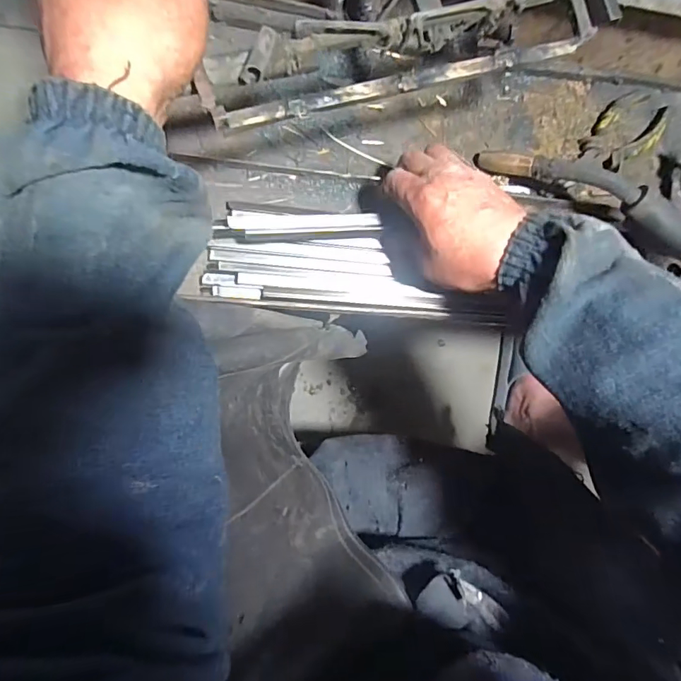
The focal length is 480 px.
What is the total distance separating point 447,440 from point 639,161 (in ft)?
1.668

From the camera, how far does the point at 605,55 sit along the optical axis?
0.520 m

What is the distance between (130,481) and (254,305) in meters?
0.202

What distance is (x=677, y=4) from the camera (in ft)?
1.436

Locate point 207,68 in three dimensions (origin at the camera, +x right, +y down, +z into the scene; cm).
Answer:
(-7.8, -16.0, 28.4)

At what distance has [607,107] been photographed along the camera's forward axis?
0.467 meters

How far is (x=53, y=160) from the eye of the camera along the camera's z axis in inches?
7.53

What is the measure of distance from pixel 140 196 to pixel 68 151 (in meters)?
0.033

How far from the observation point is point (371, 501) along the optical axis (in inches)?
20.36

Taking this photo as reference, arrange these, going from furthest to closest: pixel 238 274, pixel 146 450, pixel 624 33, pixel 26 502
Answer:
1. pixel 624 33
2. pixel 238 274
3. pixel 146 450
4. pixel 26 502

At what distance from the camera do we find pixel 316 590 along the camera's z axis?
0.379 meters

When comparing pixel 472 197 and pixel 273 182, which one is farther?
pixel 273 182

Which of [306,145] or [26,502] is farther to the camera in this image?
[306,145]

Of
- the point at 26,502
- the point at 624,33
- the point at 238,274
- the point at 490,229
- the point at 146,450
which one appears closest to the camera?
the point at 26,502

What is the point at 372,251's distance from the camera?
42.0cm

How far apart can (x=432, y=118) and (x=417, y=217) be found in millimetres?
159

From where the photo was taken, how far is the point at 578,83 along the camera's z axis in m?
0.467

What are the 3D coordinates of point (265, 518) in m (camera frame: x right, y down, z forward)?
(-0.056, 0.132, 0.358)

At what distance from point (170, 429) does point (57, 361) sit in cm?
5.6

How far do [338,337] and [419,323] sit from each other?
458mm

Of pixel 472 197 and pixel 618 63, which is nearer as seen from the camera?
pixel 472 197

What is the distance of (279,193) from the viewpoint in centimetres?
41.9

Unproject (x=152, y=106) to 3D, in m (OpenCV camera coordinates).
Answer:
(-0.085, -0.106, 0.220)
